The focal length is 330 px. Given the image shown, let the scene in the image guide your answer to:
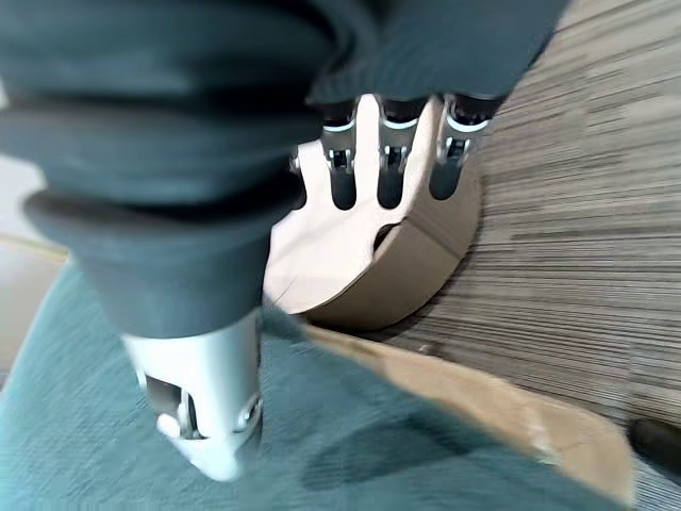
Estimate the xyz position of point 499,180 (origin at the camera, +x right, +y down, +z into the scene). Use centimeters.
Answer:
(36.8, -19.2, 70.7)

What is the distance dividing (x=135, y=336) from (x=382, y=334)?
74.9cm

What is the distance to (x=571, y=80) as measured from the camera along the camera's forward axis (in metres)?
0.669

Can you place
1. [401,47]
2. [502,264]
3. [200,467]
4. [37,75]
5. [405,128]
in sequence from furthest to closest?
[502,264] > [405,128] > [200,467] > [401,47] > [37,75]

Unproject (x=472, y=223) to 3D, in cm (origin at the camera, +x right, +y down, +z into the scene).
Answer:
(31.3, -10.3, 70.9)

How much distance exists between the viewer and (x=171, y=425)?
0.246 ft

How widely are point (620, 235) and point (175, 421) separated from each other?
2.341ft

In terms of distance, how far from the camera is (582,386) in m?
0.529

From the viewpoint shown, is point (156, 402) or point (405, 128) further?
point (405, 128)

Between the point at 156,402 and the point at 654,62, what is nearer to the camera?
the point at 156,402

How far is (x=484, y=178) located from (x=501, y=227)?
0.124 metres

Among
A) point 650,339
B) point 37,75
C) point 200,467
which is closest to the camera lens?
point 37,75

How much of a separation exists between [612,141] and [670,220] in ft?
0.575

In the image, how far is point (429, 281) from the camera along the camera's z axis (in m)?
0.681

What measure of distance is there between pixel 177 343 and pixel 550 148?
80.2 centimetres

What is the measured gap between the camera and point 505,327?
62.3 cm

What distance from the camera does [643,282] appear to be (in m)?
0.517

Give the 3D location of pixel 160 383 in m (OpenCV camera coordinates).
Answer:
(-0.034, 0.023, 0.069)

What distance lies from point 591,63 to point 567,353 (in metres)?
0.568

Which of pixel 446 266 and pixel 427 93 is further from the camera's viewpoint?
pixel 446 266

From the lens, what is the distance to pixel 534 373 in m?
0.574

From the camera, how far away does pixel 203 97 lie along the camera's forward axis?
4.5 centimetres

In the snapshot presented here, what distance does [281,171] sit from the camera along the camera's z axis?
0.202 feet
